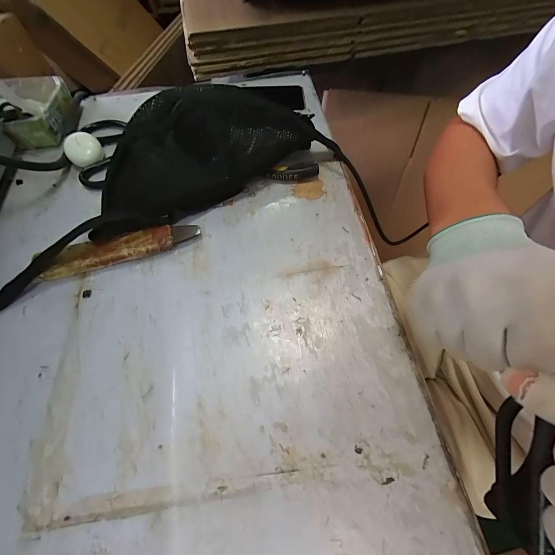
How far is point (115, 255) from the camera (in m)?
0.307
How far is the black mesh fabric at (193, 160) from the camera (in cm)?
34.1
